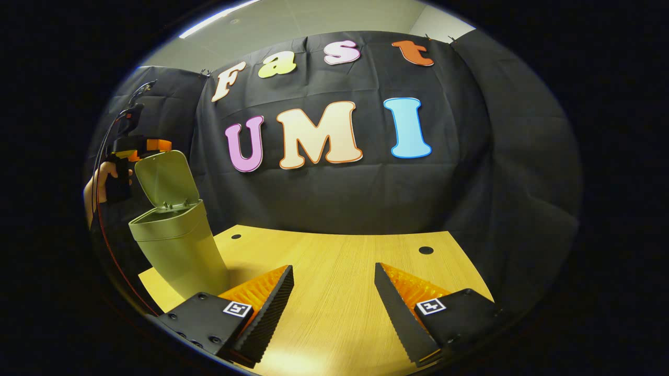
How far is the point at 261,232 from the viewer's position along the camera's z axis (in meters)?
0.85

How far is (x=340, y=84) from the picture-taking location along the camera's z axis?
22.45 inches

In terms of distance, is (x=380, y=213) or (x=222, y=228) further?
(x=222, y=228)

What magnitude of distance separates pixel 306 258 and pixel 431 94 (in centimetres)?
89.5

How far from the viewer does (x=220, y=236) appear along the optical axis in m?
0.80

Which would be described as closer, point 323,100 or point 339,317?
point 339,317

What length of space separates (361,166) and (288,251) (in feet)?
1.54

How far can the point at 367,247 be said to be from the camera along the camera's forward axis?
0.63 m

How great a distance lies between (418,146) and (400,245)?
43.5cm

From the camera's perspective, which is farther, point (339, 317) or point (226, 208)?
point (226, 208)

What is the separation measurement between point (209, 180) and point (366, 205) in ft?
3.19

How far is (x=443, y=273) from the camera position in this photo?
1.249 feet

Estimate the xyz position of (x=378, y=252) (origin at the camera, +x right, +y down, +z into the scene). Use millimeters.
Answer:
(170, 193, 578)

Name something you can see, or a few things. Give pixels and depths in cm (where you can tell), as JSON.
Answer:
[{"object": "garbage bin", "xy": [177, 250]}, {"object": "table", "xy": [334, 261], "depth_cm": 55.0}]

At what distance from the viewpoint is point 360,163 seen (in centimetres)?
64.4

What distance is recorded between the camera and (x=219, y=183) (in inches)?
34.79

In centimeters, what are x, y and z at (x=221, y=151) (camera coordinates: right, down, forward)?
(-63.0, -34.9, 80.7)

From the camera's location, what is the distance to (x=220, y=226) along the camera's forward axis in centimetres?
101.9
